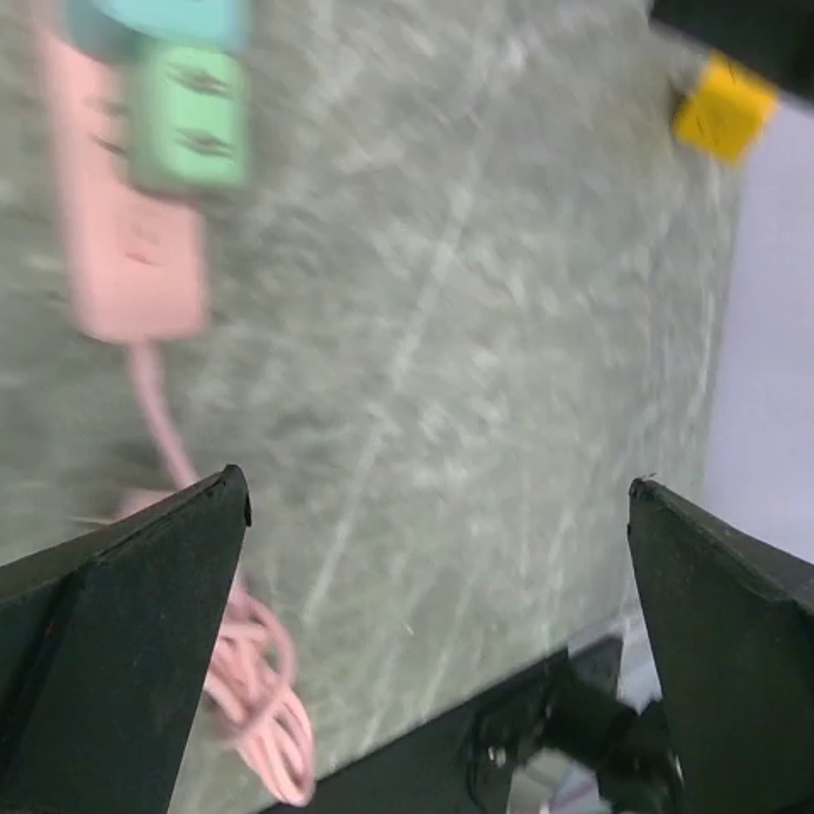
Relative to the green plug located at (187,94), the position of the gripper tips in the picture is lower.
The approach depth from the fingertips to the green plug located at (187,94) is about 118 mm.
